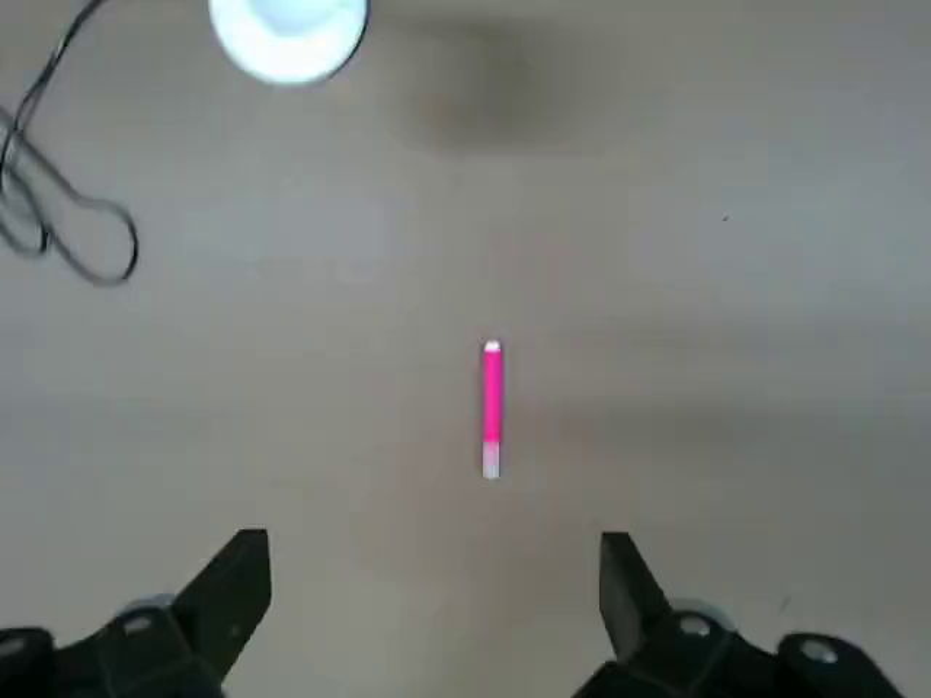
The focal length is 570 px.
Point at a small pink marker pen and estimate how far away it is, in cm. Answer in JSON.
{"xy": [492, 359], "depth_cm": 53.8}
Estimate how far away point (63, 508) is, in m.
0.581
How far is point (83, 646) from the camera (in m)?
0.100
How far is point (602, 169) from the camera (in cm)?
52.0
